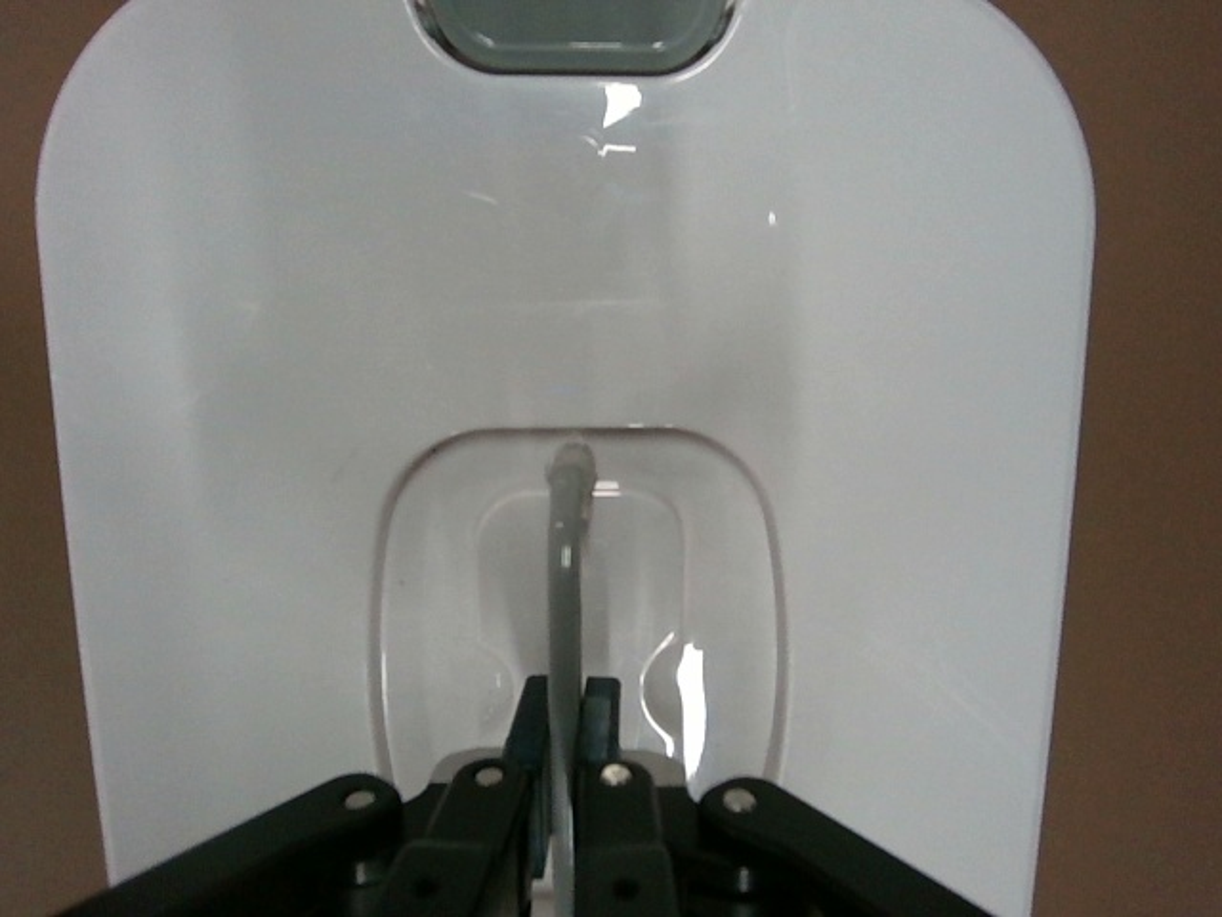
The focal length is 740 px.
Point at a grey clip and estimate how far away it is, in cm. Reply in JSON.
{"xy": [569, 29], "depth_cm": 15.1}
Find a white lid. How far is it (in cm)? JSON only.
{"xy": [289, 383], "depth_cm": 16.5}
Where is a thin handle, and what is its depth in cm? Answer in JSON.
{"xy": [568, 554], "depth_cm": 15.7}
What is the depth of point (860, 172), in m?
0.154
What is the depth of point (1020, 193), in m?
0.155
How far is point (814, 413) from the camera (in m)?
0.163
